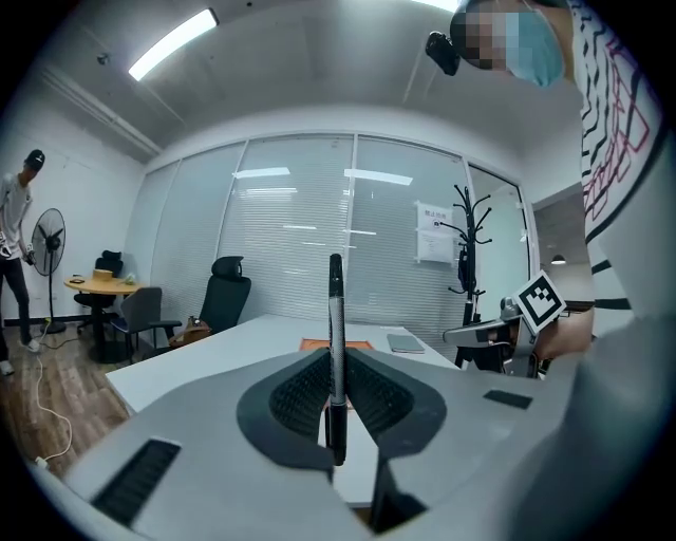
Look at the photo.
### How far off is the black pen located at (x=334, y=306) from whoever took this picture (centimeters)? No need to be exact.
It's about 11 cm away.

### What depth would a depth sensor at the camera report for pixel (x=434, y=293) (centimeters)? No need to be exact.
Around 111 cm.

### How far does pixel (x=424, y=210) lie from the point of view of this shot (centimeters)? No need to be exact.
The depth is 114 cm.

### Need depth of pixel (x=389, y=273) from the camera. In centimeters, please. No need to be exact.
I'd say 113 cm.

